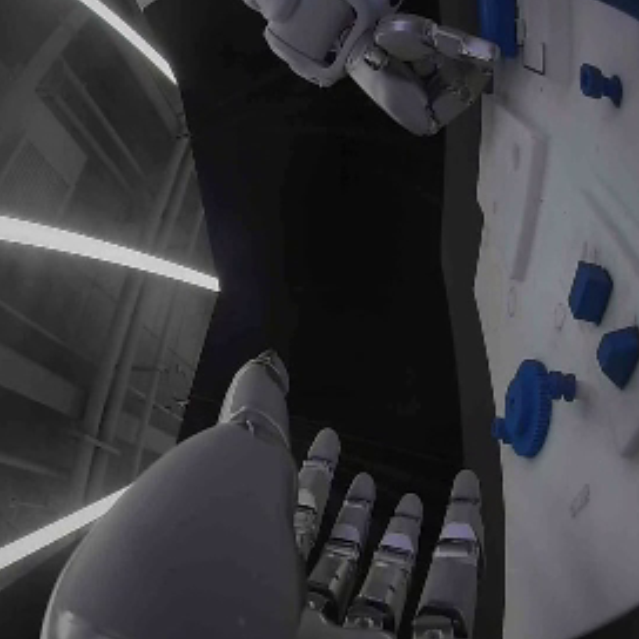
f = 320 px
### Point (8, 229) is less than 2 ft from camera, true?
No

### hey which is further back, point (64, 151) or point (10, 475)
Point (64, 151)

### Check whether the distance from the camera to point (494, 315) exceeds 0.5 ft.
Yes

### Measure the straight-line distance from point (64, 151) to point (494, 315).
11 ft

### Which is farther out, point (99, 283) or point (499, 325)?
Point (99, 283)

